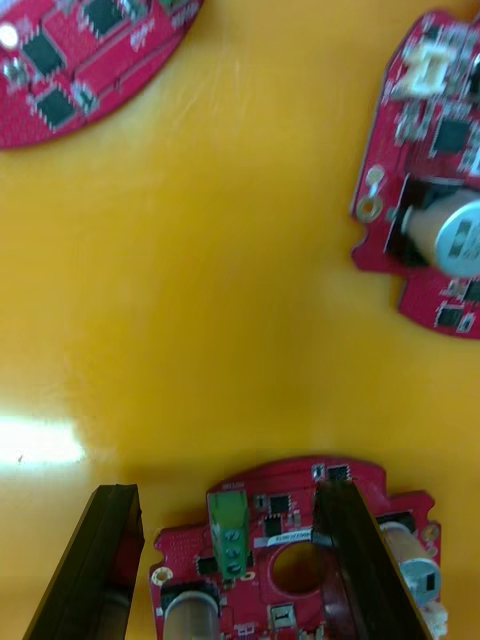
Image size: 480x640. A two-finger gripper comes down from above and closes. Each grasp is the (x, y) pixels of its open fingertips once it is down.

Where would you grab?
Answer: [[174, 537], [286, 534]]

